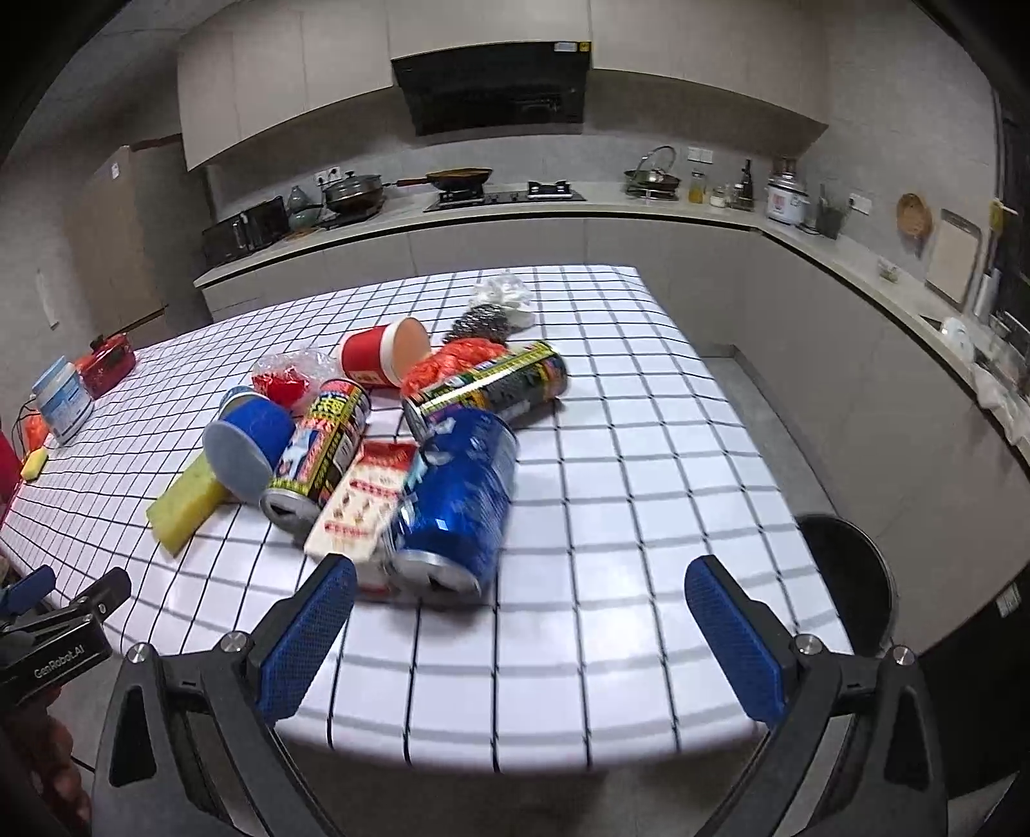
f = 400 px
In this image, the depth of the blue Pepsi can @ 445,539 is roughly 18.8 cm.
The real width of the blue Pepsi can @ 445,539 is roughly 6.1 cm.
